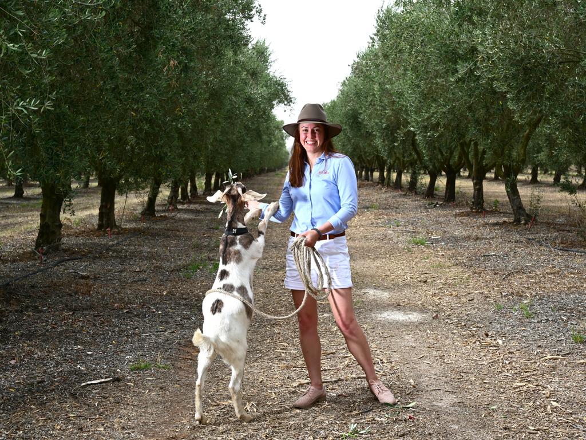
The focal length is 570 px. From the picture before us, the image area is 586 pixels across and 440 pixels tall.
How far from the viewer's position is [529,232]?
18.0m

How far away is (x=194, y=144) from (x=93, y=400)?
15941 millimetres

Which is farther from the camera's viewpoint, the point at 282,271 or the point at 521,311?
the point at 282,271

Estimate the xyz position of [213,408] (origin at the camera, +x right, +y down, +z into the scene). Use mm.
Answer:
(-786, 1869, 5664)

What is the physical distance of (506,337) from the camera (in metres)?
8.03

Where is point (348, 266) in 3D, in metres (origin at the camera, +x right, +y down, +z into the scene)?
(0.52, 0.44, 5.43)

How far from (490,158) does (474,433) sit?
21.1 meters

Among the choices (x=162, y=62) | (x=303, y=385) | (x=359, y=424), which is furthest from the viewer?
(x=162, y=62)

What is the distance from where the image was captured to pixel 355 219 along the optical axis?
2650 centimetres

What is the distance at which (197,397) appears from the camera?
514cm

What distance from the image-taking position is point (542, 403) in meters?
5.72

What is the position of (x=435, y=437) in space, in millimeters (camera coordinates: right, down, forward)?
(1229, 1869, 4918)

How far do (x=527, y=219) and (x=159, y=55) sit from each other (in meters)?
14.1

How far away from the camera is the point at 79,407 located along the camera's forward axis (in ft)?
18.5

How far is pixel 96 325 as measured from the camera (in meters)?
8.38

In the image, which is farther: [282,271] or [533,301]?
[282,271]

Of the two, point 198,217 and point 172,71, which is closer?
point 172,71

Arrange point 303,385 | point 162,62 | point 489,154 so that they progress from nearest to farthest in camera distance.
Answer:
point 303,385, point 162,62, point 489,154

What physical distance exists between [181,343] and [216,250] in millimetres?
8571

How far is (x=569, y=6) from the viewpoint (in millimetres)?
11984

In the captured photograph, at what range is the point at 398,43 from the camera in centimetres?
2139

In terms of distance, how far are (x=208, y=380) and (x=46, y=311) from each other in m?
3.67

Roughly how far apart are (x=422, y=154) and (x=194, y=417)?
30.9m
